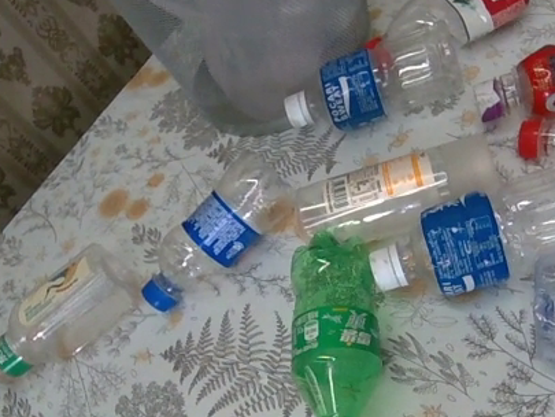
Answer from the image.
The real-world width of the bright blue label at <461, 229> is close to 46 millimeters.
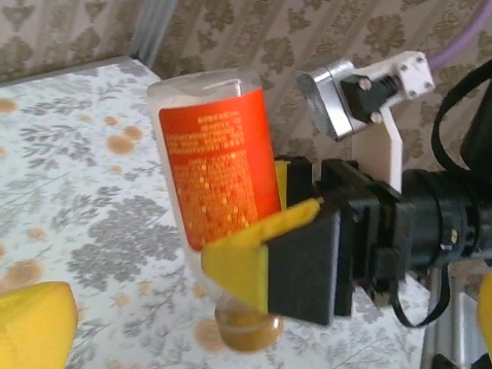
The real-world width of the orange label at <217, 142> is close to 50 millimeters.
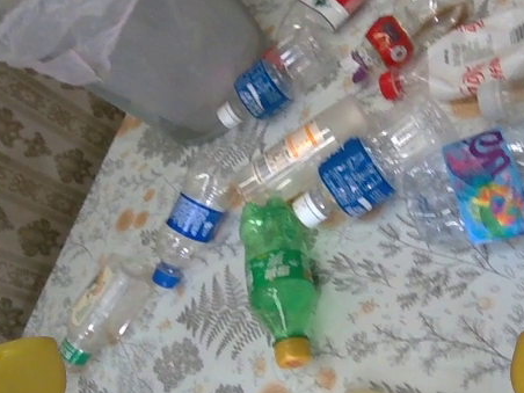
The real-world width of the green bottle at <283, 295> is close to 58 millimeters.
